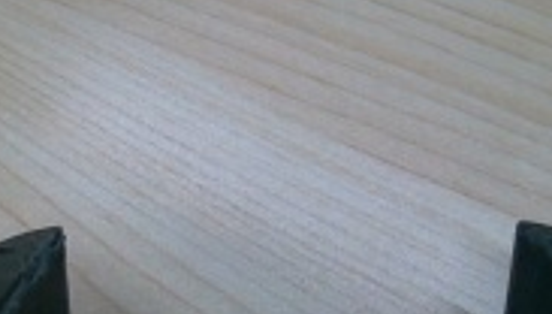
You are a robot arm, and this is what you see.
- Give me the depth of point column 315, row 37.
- 14.5 cm
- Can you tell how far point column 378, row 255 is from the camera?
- 11.6 cm
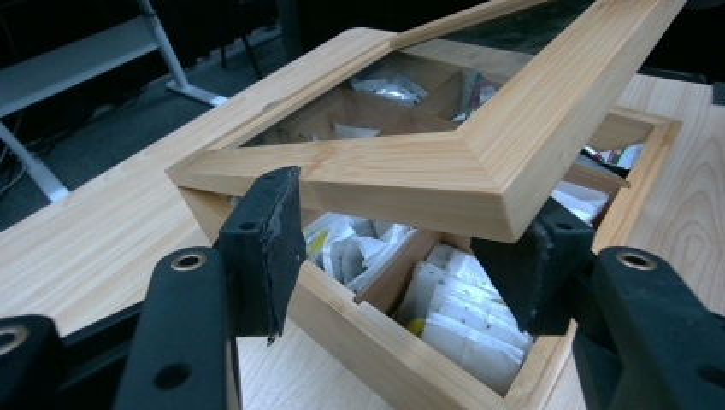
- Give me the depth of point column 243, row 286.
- 7.9 cm
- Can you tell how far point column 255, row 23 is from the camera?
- 229.1 cm
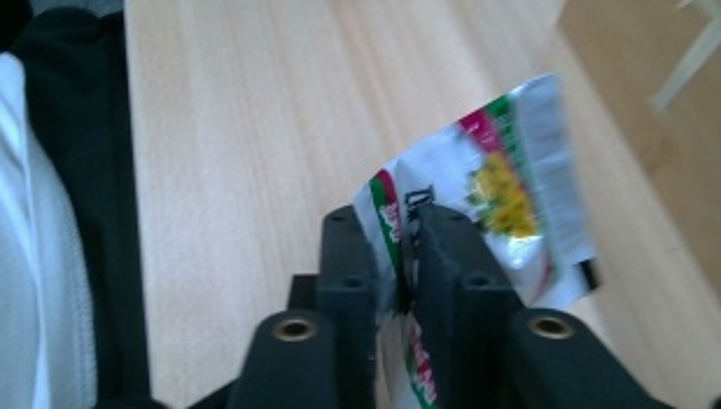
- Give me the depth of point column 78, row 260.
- 15.9 cm
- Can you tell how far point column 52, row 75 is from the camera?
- 23.2 cm
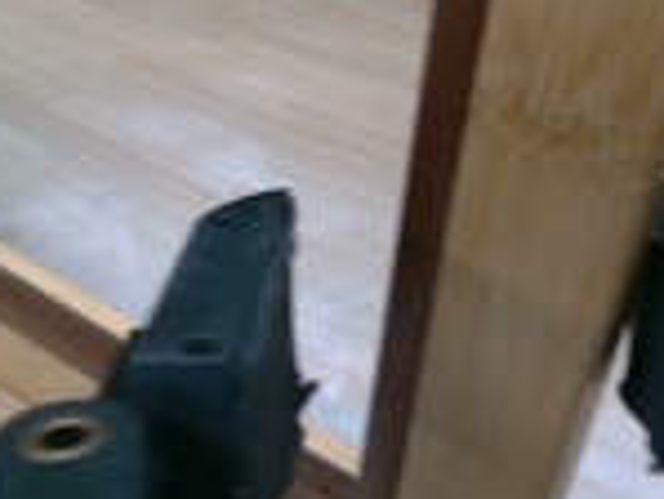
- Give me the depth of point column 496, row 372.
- 10.3 cm
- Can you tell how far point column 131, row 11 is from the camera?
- 34.3 cm
